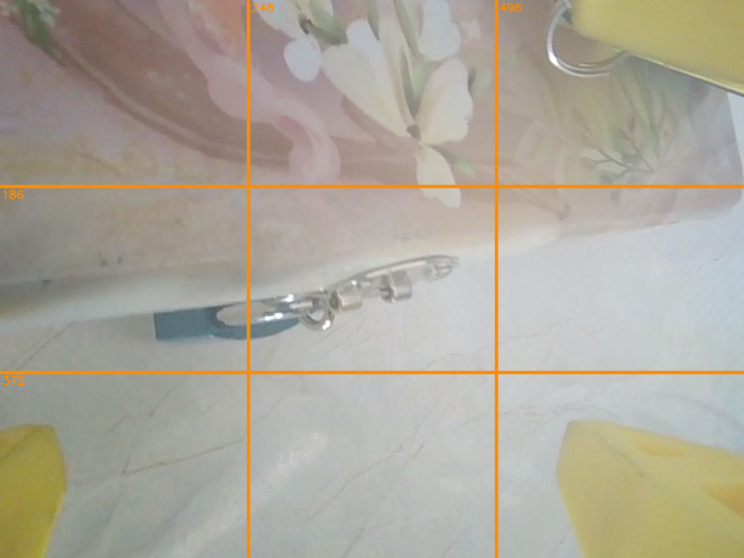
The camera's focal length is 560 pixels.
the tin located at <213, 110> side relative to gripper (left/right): left
